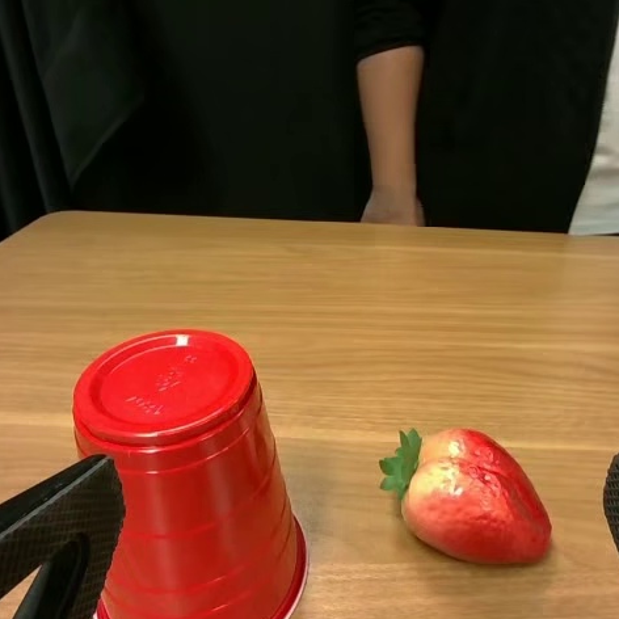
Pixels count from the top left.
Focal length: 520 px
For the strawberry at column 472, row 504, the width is 65 millimeters.
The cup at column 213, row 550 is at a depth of 181 millimeters.
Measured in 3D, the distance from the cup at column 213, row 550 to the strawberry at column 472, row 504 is 110 millimeters.
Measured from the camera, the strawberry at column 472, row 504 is 223 millimeters away.
